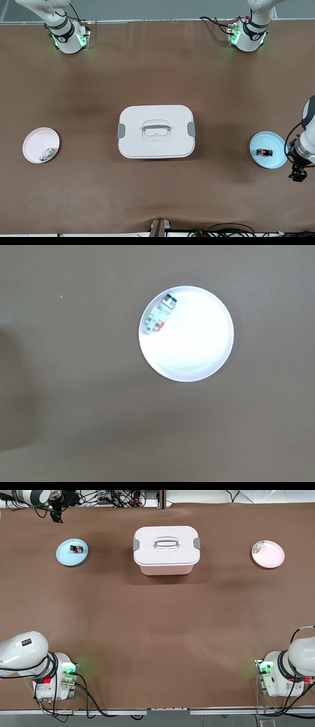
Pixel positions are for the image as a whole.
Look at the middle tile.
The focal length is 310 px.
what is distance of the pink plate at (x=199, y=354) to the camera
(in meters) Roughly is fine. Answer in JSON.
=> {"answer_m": 0.63}
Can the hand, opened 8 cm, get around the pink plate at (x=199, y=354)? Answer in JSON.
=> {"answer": false}
